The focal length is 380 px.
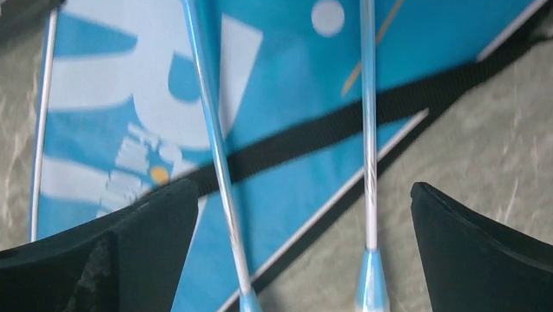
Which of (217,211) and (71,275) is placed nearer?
(71,275)

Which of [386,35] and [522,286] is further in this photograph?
[386,35]

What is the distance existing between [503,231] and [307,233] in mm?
163

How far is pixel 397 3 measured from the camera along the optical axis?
16.8 centimetres

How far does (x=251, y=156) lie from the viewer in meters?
0.221

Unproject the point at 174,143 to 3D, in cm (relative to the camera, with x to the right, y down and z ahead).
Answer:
(-5.9, -0.8, 22.5)

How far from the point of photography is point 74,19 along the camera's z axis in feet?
0.642

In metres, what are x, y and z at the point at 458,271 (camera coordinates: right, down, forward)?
(0.048, 0.030, 0.095)

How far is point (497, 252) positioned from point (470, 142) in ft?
0.497

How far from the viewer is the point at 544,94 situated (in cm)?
18.9

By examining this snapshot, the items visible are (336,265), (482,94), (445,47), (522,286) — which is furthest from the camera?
(336,265)

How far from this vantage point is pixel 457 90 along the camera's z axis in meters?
0.181

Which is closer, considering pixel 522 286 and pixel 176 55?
pixel 522 286

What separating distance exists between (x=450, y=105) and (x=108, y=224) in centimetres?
16.5

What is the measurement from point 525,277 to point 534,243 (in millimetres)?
22

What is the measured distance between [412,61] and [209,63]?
10.4cm

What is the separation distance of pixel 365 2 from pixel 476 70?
0.064 m

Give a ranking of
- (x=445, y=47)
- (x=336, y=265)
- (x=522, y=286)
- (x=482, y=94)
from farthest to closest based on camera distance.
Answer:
(x=336, y=265) → (x=482, y=94) → (x=445, y=47) → (x=522, y=286)

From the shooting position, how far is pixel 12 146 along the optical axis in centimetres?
26.0

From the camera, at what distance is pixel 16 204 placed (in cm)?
28.3

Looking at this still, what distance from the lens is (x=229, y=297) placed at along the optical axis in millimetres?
280

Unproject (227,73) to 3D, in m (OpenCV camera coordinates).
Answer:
(-0.025, -0.044, 0.200)

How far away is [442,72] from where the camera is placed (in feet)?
0.585
